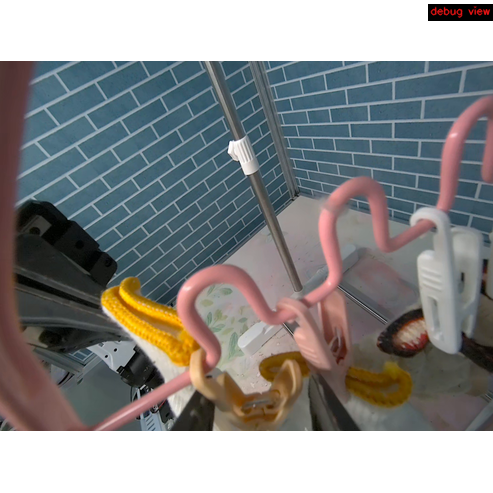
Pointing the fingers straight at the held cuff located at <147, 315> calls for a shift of 2 in to the left and 1 in up.
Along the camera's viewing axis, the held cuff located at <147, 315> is 4 in out.
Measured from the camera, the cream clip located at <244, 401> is 3 in away.
